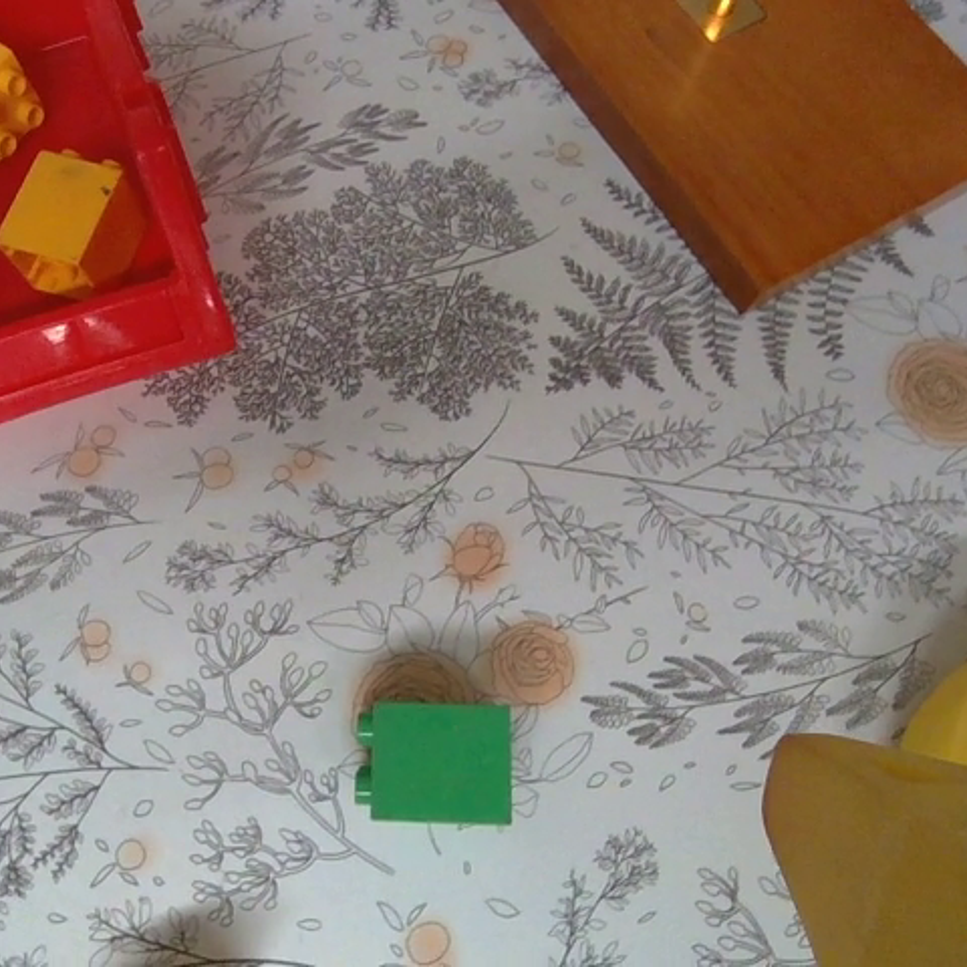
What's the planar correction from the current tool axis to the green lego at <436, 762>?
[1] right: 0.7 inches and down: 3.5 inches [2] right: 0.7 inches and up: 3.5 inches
1
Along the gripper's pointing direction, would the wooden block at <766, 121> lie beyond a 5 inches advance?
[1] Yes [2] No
1
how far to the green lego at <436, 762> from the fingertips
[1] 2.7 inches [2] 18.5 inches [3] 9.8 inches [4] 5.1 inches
4
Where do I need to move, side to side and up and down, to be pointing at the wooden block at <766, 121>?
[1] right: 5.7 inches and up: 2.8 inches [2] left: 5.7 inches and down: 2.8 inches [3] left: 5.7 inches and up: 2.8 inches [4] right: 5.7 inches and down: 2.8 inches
1
